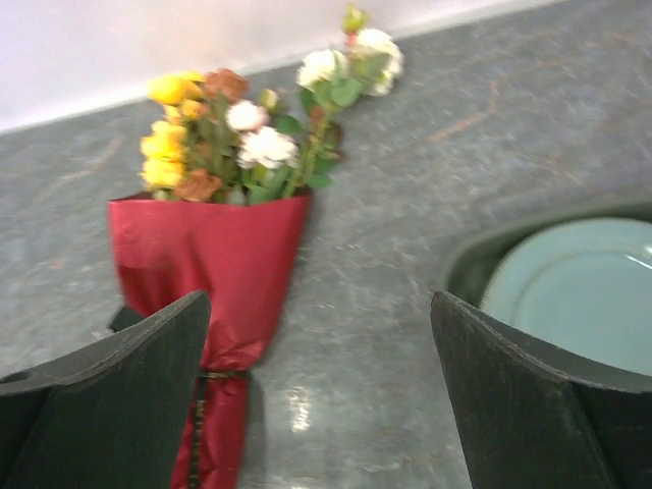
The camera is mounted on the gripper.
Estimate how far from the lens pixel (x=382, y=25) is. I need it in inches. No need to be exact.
22 in

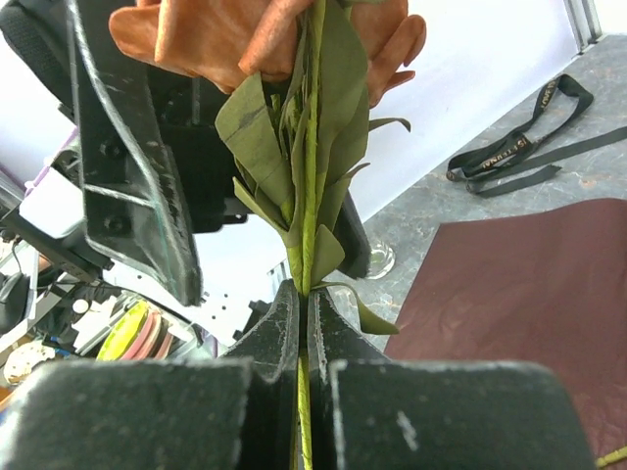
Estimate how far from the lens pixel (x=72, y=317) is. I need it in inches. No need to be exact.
54 in

